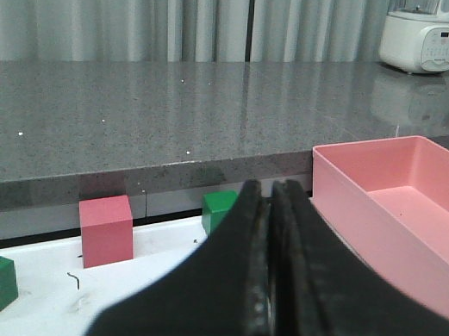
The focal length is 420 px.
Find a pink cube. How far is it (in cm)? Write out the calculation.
Location: (106, 217)
Opposite edges: (104, 198), (109, 263)
Size in the image = sqrt((109 - 104)^2 + (263 - 198)^2) = 65 px
Real size ≈ 8.2 cm
Distance = focal length * real size / size in the image = 420 * 8.2 / 65 = 53.0 cm
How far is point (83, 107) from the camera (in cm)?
78.7
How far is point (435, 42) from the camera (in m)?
1.273
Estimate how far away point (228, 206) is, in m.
0.600
